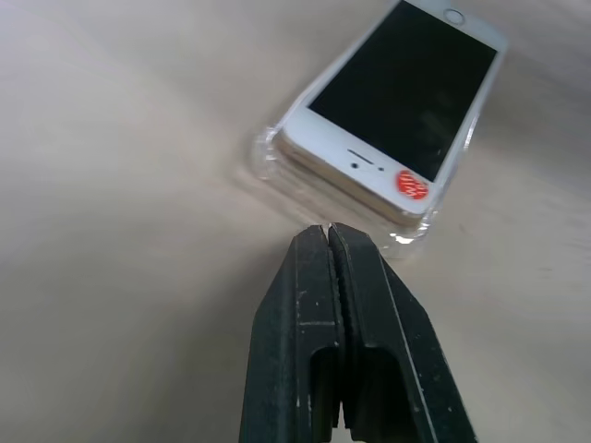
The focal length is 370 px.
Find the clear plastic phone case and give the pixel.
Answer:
[268,160]

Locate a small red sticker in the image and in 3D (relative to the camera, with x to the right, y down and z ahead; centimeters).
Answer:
[412, 184], at (3.6, -1.2, 11.4)

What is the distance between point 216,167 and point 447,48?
0.364 ft

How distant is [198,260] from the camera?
9.7 cm

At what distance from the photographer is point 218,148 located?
115 millimetres

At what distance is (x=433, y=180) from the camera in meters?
0.117

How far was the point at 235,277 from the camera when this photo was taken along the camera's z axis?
0.098 meters

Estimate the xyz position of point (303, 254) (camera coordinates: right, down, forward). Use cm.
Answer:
(0.1, 0.6, 7.4)

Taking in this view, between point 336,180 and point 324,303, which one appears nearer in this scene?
point 324,303

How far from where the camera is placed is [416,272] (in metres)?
0.112

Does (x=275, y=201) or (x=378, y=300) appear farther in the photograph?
(x=275, y=201)

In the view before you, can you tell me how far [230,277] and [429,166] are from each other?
0.239ft

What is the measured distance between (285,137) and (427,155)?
0.048 m

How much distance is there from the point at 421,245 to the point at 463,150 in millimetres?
44

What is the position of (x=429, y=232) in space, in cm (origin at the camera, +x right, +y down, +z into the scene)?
(4.4, 0.3, 11.9)

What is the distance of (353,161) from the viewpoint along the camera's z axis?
0.370 feet

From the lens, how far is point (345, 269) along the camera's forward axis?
0.070 m

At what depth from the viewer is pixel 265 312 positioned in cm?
6.5
